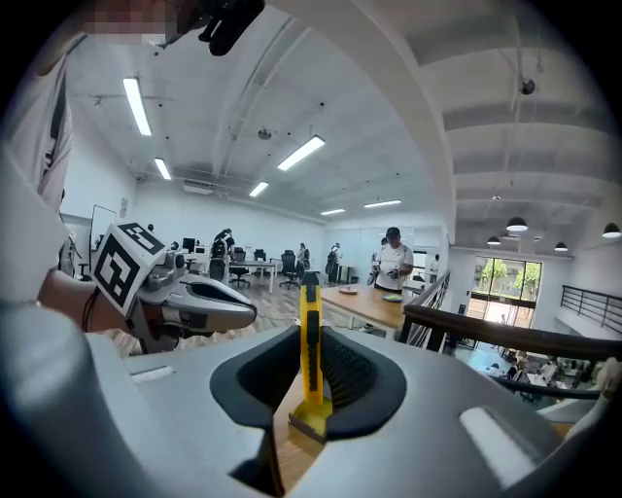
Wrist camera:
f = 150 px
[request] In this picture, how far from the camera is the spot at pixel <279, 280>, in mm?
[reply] Approx. 5264 millimetres
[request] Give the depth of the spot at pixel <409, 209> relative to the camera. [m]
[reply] Approx. 4.53 metres
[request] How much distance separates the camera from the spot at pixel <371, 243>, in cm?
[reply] Approx. 547 centimetres
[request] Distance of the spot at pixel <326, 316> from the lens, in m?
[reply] Approx. 2.73 metres
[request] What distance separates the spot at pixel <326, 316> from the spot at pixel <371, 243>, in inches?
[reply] Approx. 149 inches
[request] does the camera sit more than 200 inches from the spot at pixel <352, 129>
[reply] Nope
